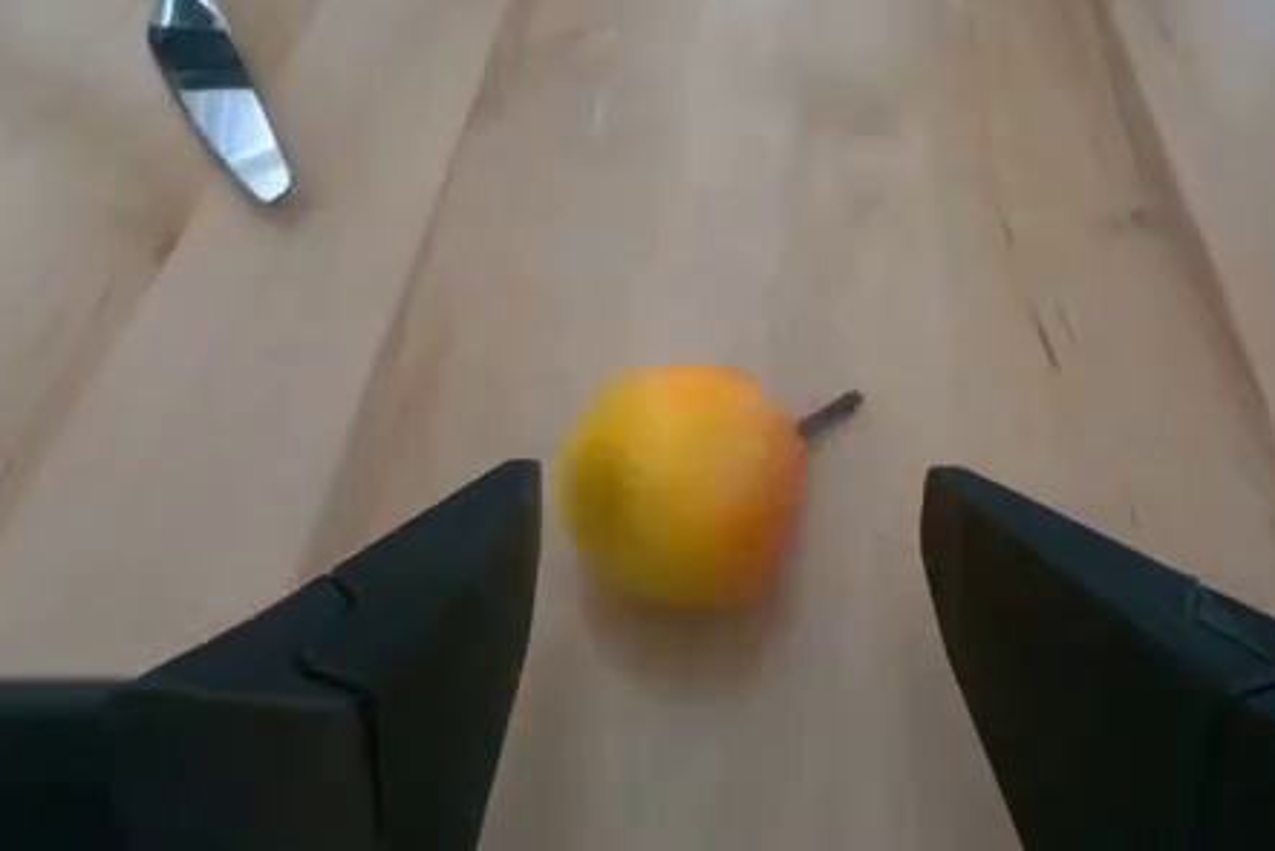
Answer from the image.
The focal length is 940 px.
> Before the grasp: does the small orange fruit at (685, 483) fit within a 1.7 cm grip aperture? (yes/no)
no
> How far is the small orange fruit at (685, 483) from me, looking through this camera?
approx. 4.5 in
